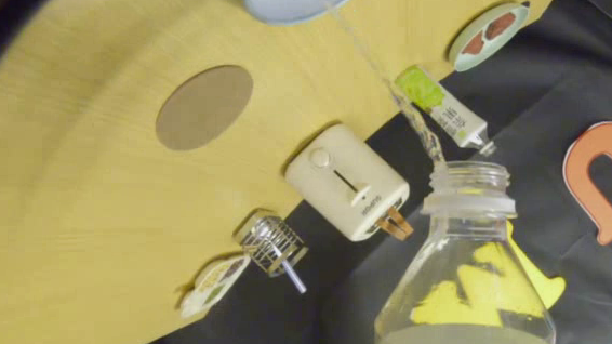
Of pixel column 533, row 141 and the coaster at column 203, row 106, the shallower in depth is the coaster at column 203, row 106.
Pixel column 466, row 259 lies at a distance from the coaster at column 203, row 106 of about 35.7 cm.
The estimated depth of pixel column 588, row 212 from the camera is 65.2 cm.
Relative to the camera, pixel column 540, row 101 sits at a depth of 70.7 cm.
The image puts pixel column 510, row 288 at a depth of 8.0 cm.
